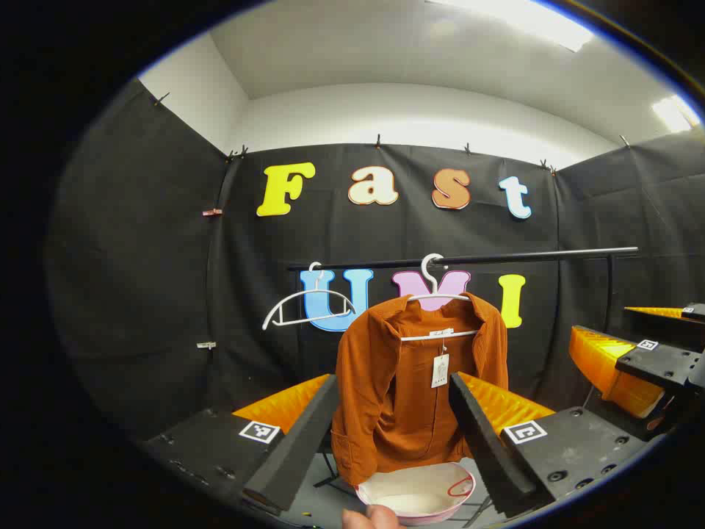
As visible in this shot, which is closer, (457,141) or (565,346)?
(565,346)

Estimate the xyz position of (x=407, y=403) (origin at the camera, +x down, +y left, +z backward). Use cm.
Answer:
(40.3, -12.2, -48.8)

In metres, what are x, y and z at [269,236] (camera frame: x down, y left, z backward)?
(-0.157, 0.413, -1.108)

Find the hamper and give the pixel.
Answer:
[417, 494]

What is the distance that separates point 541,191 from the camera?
93.7 cm

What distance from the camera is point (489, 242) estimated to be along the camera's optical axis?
97.6 centimetres

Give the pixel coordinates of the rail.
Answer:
[468, 258]

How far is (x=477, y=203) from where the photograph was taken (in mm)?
998

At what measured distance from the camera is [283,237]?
1.099 m

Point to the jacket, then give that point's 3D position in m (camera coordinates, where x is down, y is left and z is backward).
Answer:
(402,382), at (0.324, -0.110, -0.492)

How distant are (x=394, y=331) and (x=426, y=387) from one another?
0.231 metres

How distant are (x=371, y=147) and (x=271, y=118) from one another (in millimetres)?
809

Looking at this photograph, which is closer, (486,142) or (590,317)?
(590,317)

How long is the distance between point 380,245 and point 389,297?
0.269 meters

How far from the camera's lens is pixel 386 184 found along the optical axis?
1071mm

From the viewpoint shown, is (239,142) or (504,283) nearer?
(504,283)

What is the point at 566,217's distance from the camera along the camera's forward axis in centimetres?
85.7

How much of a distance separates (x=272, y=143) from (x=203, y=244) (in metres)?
0.772

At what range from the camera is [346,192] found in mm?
1086

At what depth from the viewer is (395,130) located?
1.132 meters
